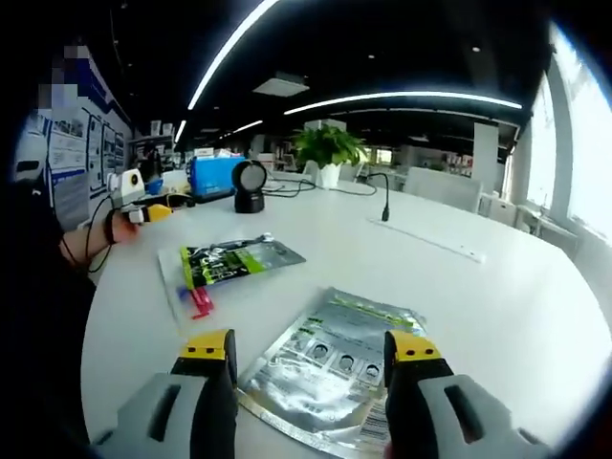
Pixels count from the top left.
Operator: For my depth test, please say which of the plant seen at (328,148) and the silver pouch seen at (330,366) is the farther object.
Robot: The plant.
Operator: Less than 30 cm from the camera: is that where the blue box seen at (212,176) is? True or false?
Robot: False.
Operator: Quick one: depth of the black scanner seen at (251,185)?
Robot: About 47.5 cm.
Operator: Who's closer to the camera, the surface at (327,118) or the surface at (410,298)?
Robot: The surface at (410,298).
